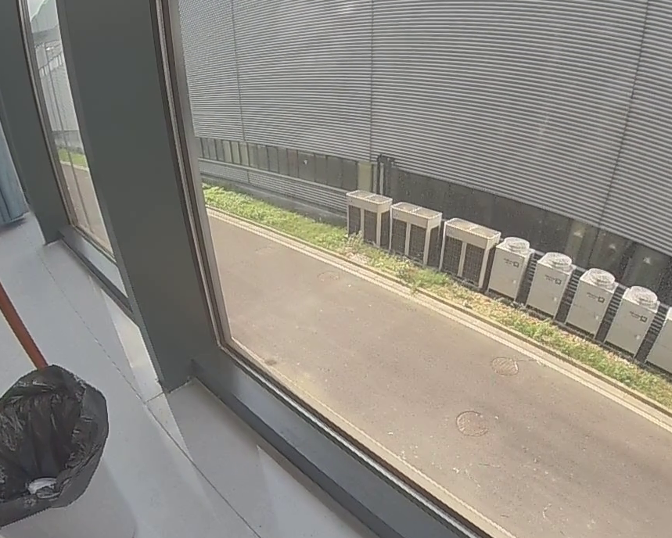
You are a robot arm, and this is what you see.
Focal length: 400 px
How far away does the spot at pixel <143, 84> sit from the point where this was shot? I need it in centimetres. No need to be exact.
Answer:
65 centimetres
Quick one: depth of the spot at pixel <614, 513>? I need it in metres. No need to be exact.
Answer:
0.36 metres
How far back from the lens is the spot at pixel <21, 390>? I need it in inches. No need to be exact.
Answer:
20 inches
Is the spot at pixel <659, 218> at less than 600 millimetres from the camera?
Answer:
yep
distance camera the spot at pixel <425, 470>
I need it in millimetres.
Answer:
560 millimetres
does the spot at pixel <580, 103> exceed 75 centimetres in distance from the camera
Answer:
nope
